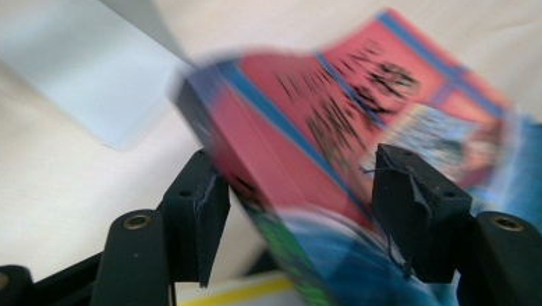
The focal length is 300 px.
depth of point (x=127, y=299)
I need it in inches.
Measured from the camera, point (x=127, y=299) is 1.9 inches away.
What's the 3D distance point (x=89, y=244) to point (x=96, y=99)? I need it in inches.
Measured point to point, point (x=89, y=244) and point (x=96, y=99) are 3.9 inches apart.
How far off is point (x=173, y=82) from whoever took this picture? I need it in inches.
Looking through the camera, point (x=173, y=82) is about 8.9 inches away.
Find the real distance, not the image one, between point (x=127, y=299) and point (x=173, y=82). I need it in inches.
The actual distance between point (x=127, y=299) and point (x=173, y=82) is close to 7.8 inches.
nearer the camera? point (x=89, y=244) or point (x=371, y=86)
Out of point (x=89, y=244) and point (x=371, y=86), closest to the camera is point (x=371, y=86).
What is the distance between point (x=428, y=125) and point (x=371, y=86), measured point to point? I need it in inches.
Taking depth into account, point (x=428, y=125) and point (x=371, y=86) are 1.4 inches apart.
